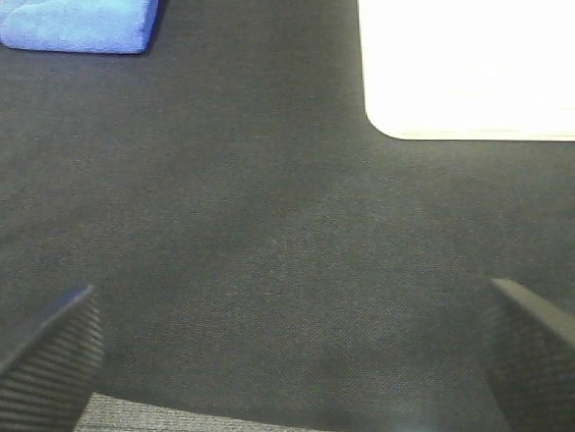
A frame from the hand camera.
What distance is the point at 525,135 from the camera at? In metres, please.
about 0.411 m

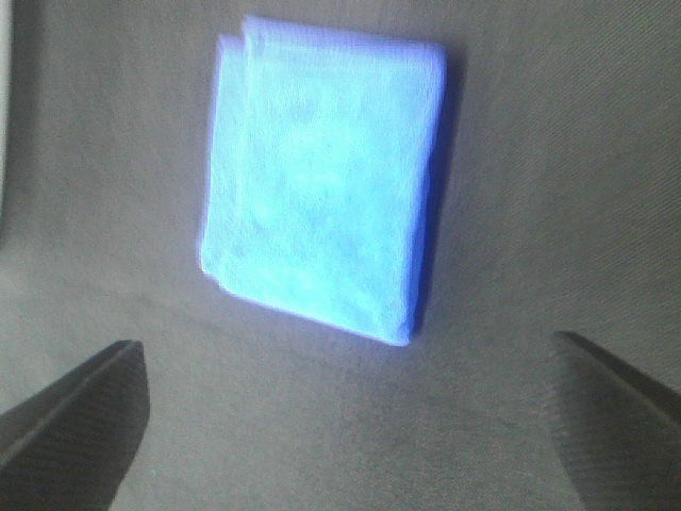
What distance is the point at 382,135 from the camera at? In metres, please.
about 0.309 m

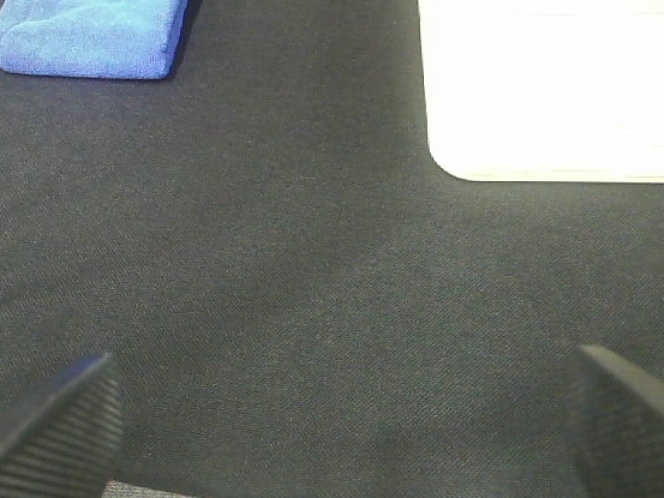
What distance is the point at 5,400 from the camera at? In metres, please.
about 0.347 m

